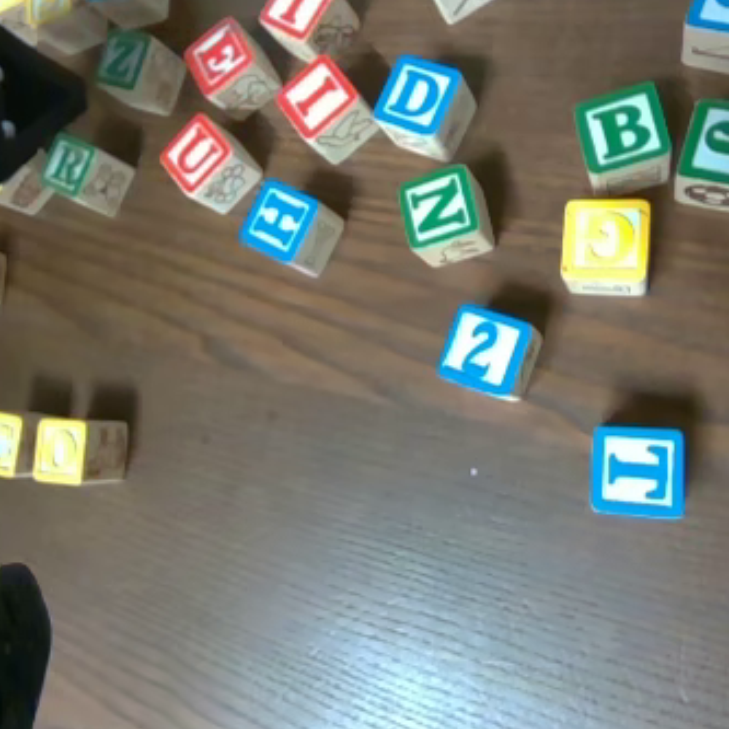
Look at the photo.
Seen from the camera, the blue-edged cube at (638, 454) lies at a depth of 246 millimetres.
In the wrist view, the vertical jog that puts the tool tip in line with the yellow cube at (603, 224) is 3 millimetres up.
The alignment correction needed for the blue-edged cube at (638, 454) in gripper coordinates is 88 millimetres right and 66 millimetres down.
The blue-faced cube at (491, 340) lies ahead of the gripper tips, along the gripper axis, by 174 millimetres.
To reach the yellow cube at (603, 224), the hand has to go right.
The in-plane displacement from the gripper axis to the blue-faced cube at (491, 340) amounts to 41 millimetres right and 39 millimetres down.
